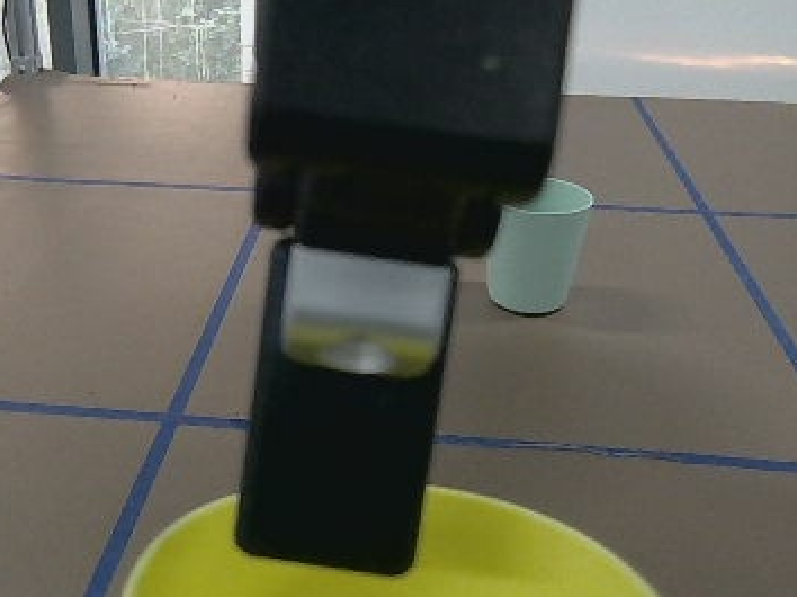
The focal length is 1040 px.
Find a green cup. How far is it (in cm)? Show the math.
Location: (532, 269)
Endpoints: (517, 311), (558, 180)
Span in pixels = sqrt((558 - 517)^2 + (311 - 180)^2) = 137 px
True span ≈ 10.6 cm
Distance = focal length * true span / span in pixels = 1040 * 10.6 / 137 = 80.5 cm
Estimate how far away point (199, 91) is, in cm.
132.1
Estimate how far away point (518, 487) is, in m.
0.578
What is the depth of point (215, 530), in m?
0.161
